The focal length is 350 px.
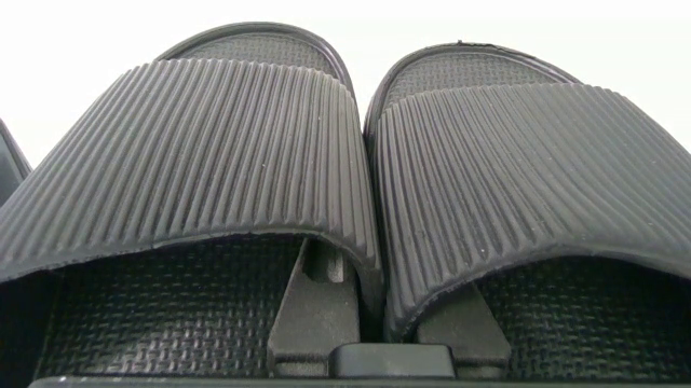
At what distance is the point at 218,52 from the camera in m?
0.155

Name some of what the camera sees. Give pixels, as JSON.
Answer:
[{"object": "ribbed straps", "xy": [216, 151]}]

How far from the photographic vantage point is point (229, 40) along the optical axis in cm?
16.2

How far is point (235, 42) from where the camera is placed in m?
0.161
